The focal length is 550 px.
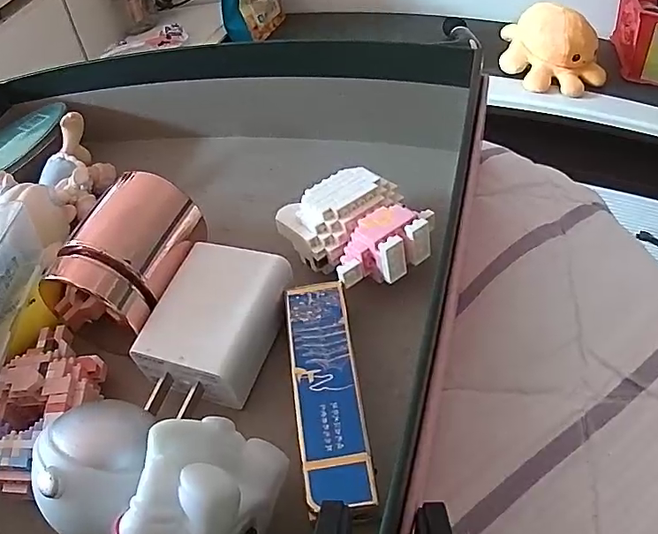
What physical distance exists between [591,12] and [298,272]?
3.726ft

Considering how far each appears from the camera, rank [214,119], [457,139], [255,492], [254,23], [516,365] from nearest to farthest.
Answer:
[255,492]
[516,365]
[457,139]
[214,119]
[254,23]

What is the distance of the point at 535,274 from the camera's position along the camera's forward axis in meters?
0.196

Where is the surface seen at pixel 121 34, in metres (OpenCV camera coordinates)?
(-0.496, -0.577, 1.163)

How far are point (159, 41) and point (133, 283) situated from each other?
1.035m

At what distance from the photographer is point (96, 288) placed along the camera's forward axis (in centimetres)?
16.8

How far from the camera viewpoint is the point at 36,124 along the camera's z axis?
270mm

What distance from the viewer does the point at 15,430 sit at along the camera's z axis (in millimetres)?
161

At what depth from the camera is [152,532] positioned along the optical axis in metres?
0.104

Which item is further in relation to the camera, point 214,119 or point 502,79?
point 502,79

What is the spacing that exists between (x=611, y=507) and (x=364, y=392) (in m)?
0.085

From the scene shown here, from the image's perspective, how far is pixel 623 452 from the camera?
145mm

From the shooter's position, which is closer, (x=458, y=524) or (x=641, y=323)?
(x=458, y=524)

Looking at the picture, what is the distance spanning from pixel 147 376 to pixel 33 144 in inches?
6.36

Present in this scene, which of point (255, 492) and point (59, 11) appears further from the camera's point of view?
point (59, 11)

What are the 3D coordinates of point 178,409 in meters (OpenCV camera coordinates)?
(-0.049, 0.044, 0.168)

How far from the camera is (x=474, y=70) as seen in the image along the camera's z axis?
0.683 feet

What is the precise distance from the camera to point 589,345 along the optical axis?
0.566 ft

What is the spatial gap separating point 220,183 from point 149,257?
81mm

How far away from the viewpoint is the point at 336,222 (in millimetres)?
191

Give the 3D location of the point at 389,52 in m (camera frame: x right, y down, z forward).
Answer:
(0.024, -0.096, 0.228)

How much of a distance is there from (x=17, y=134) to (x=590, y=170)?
878 mm

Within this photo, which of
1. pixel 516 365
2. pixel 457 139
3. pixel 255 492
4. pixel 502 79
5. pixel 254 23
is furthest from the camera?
pixel 254 23
